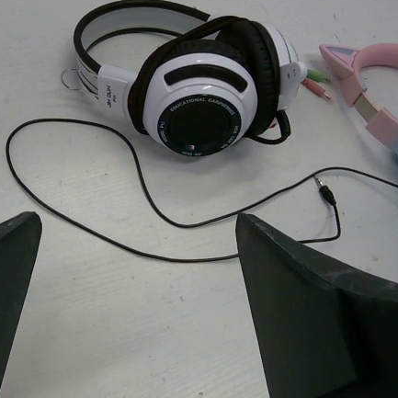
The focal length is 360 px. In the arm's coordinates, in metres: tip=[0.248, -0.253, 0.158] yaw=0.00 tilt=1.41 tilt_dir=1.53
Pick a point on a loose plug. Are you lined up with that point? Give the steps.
Loose plug: pixel (326, 191)
Spot straight below the gripper: (99, 295)
Offset right in the picture ~ 0.208 m
Offset up in the picture ~ 0.103 m
Picture right, in the arm's axes = (cos(yaw), sin(yaw)) = (cos(0.00), sin(0.00)) = (1.000, 0.000)
Picture up, in the arm's axes = (-sin(yaw), cos(yaw)) = (0.000, 1.000)
Move = offset right * picture right + offset up * picture up = 0.208 * (1.000, 0.000) + 0.103 * (0.000, 1.000) = (0.208, 0.103) m
Target = tip + move = (0.248, -0.253) + (0.208, 0.103) = (0.456, -0.150) m
Length of the move = sqrt(0.208**2 + 0.103**2) = 0.232 m
Lined up (within 0.02 m)? 0.232 >= 0.02, so no
